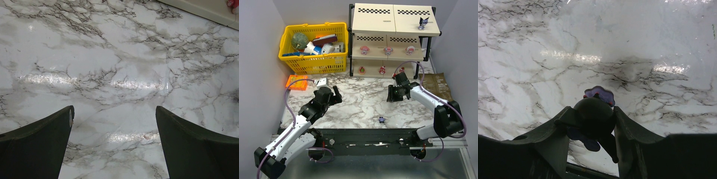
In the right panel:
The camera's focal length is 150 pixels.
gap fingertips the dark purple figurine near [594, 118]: 3.0 cm
